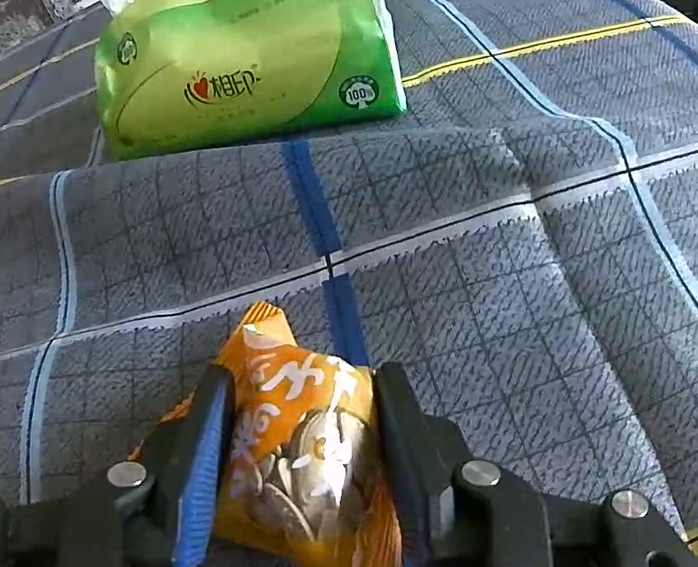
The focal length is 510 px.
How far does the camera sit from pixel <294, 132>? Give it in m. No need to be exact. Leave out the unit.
0.20
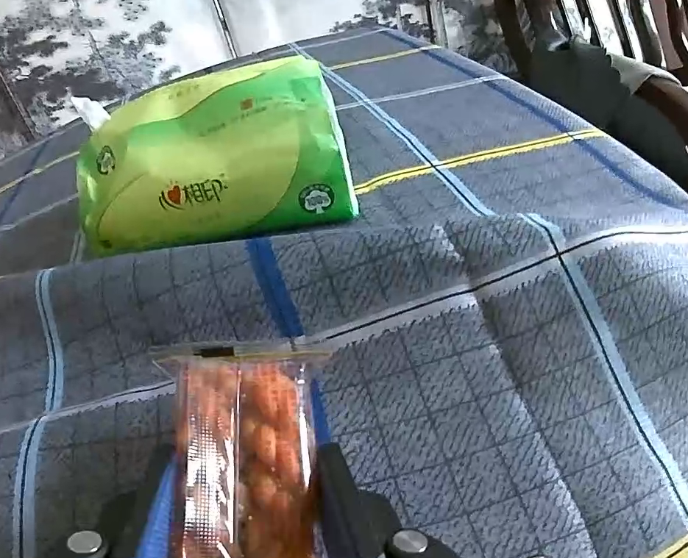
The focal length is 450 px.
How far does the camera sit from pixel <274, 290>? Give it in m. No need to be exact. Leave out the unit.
0.16
